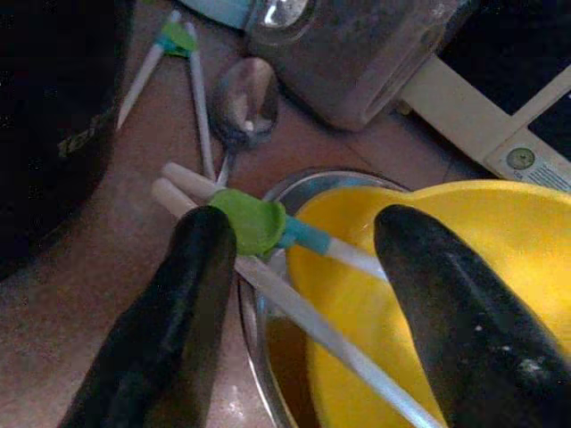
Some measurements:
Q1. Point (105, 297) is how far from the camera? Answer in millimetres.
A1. 125 mm

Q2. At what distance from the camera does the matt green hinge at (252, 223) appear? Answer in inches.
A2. 5.3 in

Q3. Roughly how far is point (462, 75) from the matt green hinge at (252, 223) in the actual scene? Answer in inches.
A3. 9.7 in

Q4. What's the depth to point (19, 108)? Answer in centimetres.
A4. 7.0 cm

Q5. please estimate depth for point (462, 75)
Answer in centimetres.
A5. 28.9 cm

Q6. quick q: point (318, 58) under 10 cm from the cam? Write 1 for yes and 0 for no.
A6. 0

